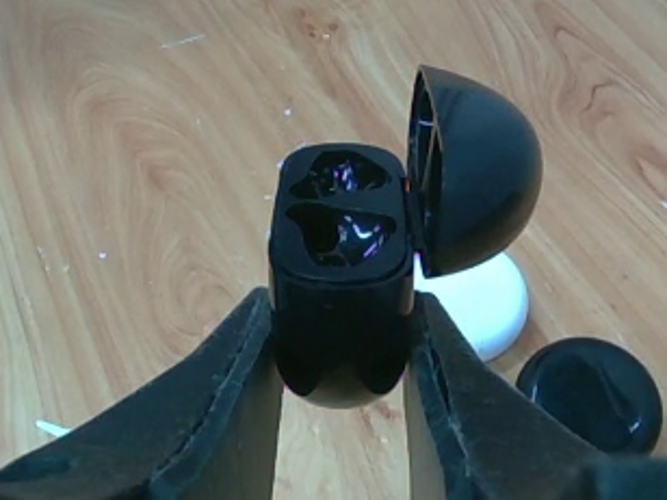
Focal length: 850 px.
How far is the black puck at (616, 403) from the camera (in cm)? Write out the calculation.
Physical span ≈ 4.5 cm
Opposite edges: (545, 349), (658, 436)
Span in the image = √((658 − 545)² + (436 − 349)²) = 143 px
Depth = focal length × physical span / span in the image = 850 × 4.5 / 143 = 26.7 cm
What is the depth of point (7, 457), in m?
0.287
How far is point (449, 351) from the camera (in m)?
0.113
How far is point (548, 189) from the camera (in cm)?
35.2
